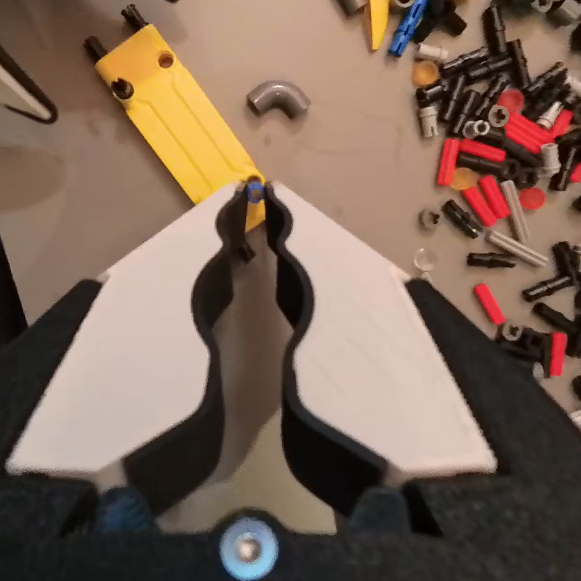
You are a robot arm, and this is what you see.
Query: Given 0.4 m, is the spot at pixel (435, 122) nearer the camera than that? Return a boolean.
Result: true
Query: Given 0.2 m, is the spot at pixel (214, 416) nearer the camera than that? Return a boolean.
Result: true
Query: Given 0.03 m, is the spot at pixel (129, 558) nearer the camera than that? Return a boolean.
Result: false
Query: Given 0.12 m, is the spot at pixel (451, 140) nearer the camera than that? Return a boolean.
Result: false
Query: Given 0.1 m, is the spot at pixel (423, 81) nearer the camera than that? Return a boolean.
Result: false
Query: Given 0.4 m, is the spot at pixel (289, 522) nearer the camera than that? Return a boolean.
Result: true
